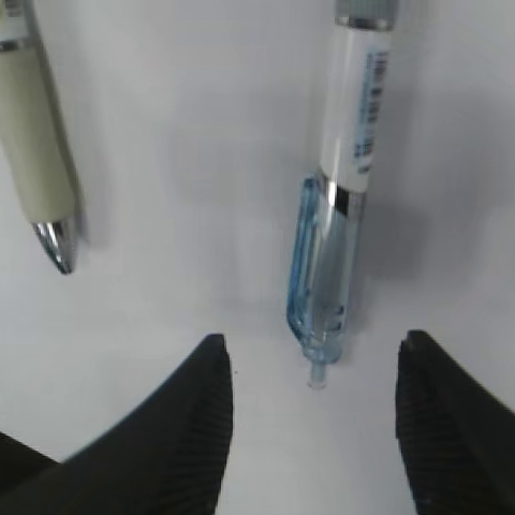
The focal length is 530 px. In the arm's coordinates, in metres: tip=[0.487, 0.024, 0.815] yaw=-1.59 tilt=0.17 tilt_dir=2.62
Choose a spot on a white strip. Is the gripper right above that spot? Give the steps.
White strip: at (361, 50)
Where the gripper would land: (315, 308)
Offset right in the picture ~ 0.008 m
Offset up in the picture ~ 0.062 m
Picture right, in the arm's axes = (cos(yaw), sin(yaw)) = (cos(-1.59), sin(-1.59)) = (-0.019, -1.000)
Picture up, in the arm's axes = (-sin(yaw), cos(yaw)) = (1.000, -0.019)
Move = offset right * picture right + offset up * picture up = 0.008 * (-0.019, -1.000) + 0.062 * (1.000, -0.019) = (0.062, -0.009) m
Target = tip + move = (0.487, 0.024) + (0.062, -0.009) = (0.549, 0.015) m
Length of the move = sqrt(0.062**2 + (-0.009)**2) = 0.063 m
Lined up (within 0.02 m)? 0.063 >= 0.02, so no
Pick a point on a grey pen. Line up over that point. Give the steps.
Grey pen: at (3, 40)
Where the gripper would land: (315, 308)
Offset right in the picture ~ -0.064 m
Offset up in the picture ~ 0.063 m
Picture right, in the arm's axes = (cos(yaw), sin(yaw)) = (cos(-1.59), sin(-1.59)) = (-0.019, -1.000)
Picture up, in the arm's axes = (-sin(yaw), cos(yaw)) = (1.000, -0.019)
Move = offset right * picture right + offset up * picture up = -0.064 * (-0.019, -1.000) + 0.063 * (1.000, -0.019) = (0.064, 0.063) m
Target = tip + move = (0.487, 0.024) + (0.064, 0.063) = (0.551, 0.087) m
Length of the move = sqrt(0.064**2 + 0.063**2) = 0.090 m
Lined up already (within 0.02 m)? 0.090 >= 0.02, so no
